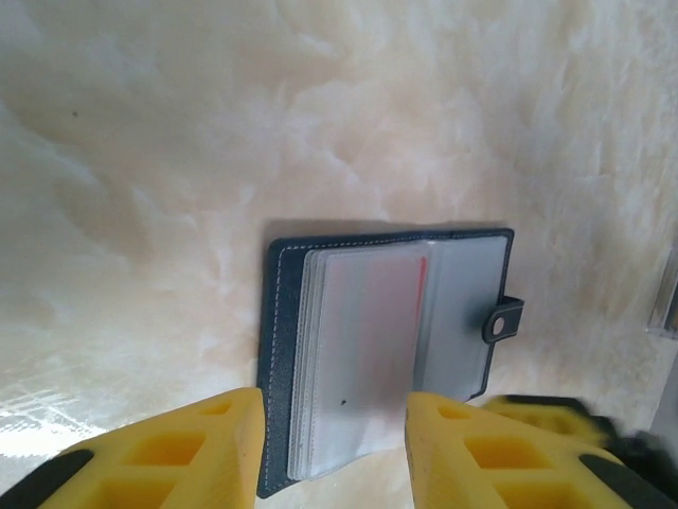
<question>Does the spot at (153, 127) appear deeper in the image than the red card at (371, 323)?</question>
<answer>no</answer>
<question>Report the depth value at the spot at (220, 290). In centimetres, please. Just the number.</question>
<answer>13.9</answer>
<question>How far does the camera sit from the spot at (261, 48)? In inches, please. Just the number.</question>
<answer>5.1</answer>
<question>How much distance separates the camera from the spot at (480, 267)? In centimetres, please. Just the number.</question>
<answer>21.7</answer>
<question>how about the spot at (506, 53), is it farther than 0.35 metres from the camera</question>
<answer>no</answer>
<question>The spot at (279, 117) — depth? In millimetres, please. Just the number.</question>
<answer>139</answer>
